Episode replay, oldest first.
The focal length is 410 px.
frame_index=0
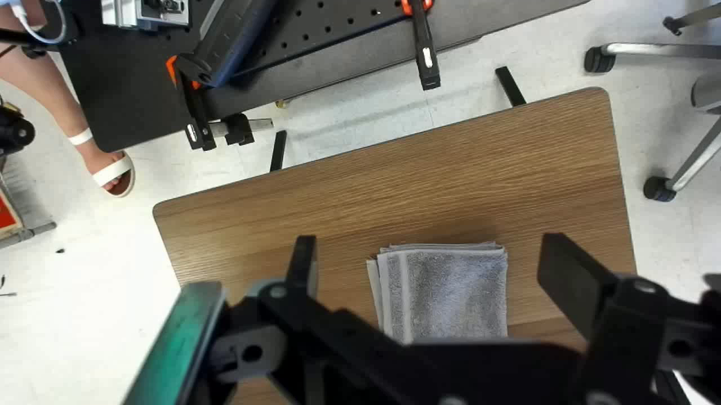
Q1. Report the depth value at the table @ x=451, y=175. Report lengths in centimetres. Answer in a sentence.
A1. The range from the camera to the table @ x=451, y=175 is 53.0 centimeters.

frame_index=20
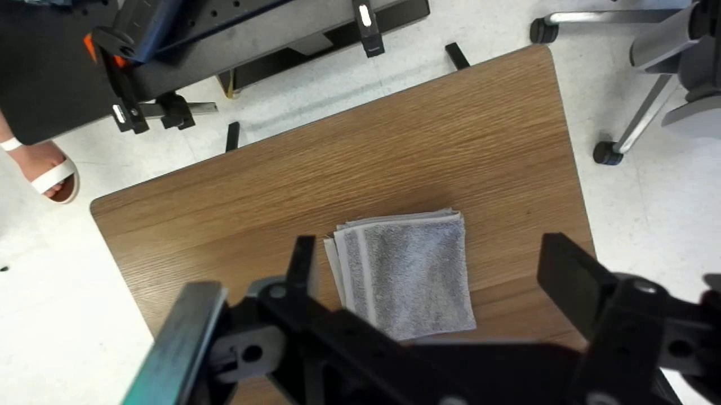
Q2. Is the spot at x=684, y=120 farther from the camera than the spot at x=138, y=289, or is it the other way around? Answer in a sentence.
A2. Comparing the spot at x=684, y=120 with the spot at x=138, y=289, the object at greater depth is the spot at x=684, y=120.

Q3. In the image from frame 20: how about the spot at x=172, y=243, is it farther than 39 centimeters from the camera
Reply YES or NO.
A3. YES

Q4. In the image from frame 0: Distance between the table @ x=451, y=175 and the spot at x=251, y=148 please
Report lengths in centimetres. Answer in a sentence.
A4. The distance of the table @ x=451, y=175 from the spot at x=251, y=148 is about 91.4 centimeters.

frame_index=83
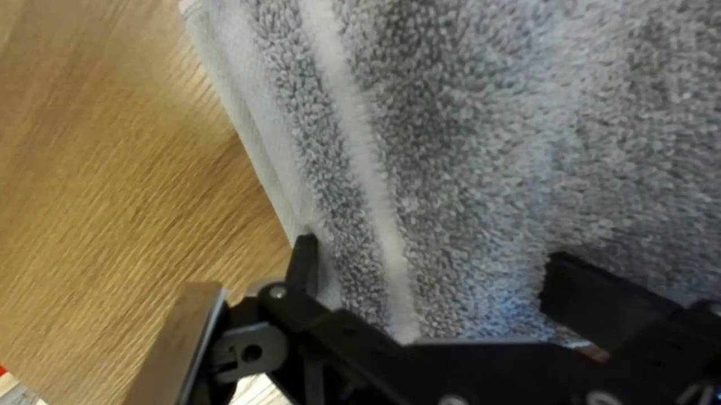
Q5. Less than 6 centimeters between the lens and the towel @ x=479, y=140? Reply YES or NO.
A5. NO

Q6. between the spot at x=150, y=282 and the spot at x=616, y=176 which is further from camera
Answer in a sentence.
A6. Between the spot at x=150, y=282 and the spot at x=616, y=176, the more distant from the lens is the spot at x=150, y=282.

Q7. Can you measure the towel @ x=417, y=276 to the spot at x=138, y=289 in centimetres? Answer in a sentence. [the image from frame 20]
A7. The distance of the towel @ x=417, y=276 from the spot at x=138, y=289 is about 39.9 centimeters.

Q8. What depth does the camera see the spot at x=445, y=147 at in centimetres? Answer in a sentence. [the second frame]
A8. The image puts the spot at x=445, y=147 at a depth of 51.0 centimeters.

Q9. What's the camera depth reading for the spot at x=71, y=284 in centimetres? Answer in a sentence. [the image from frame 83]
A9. Relative to the camera, the spot at x=71, y=284 sits at a depth of 19.5 centimeters.

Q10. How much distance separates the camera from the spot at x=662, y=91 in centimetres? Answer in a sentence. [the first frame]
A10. The estimated depth of the spot at x=662, y=91 from the camera is 104.6 centimeters.

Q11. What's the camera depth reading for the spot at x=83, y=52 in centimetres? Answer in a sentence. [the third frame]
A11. Judging by eye, the spot at x=83, y=52 is 15.8 centimeters from the camera.

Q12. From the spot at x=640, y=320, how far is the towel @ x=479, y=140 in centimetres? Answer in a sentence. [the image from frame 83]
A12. From the spot at x=640, y=320 to the towel @ x=479, y=140 it is 6.7 centimeters.

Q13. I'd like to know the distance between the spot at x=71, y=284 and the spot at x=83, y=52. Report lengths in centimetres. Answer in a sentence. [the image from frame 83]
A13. Between the spot at x=71, y=284 and the spot at x=83, y=52, the distance is 10.8 centimeters.

